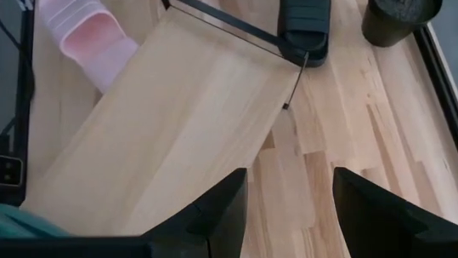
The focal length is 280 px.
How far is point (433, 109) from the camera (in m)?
0.510
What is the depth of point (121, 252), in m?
0.035
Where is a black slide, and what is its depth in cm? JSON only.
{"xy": [305, 2], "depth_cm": 49.0}
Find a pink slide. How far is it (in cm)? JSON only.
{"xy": [93, 41], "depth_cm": 44.3}
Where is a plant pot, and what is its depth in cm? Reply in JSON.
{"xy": [392, 20], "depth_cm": 44.7}
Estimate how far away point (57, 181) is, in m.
0.297
